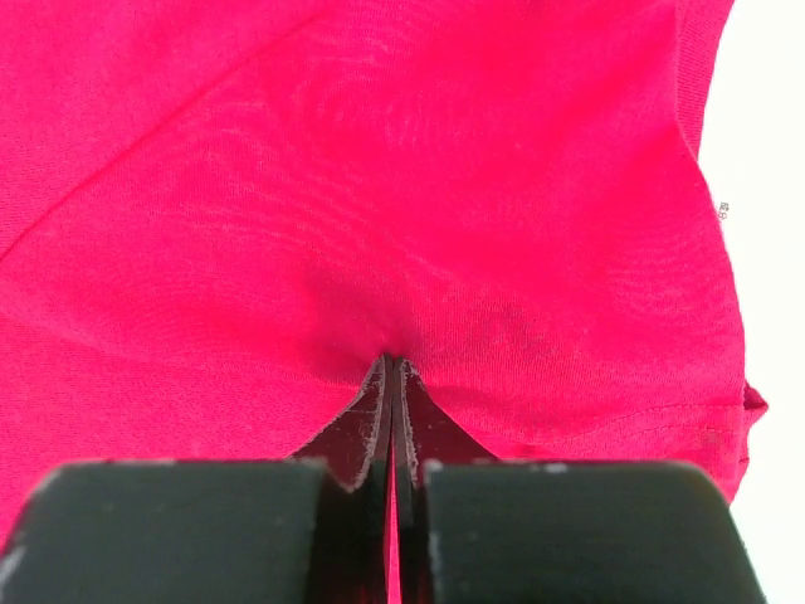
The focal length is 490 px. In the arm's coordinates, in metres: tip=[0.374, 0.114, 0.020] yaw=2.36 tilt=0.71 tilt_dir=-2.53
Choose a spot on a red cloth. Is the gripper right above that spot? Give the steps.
Red cloth: at (260, 195)
Where the gripper would land: (392, 368)
Gap right in the image ≈ -0.037 m
Gap up in the image ≈ 0.052 m
Image right, in the arm's axes = (cos(yaw), sin(yaw)) = (cos(2.36), sin(2.36)) = (-0.710, 0.704)
Image up, in the arm's axes = (-sin(yaw), cos(yaw)) = (-0.704, -0.710)
Move = gap right × image right + gap up × image up = -0.037 × (-0.710, 0.704) + 0.052 × (-0.704, -0.710) = (-0.010, -0.063) m
New position = tip + move = (0.374, 0.114) + (-0.010, -0.063) = (0.364, 0.051) m
Distance to move = √((-0.010)² + (-0.063)²) = 0.064 m
Lined up (within 0.02 m)? 0.064 ≥ 0.02, so no
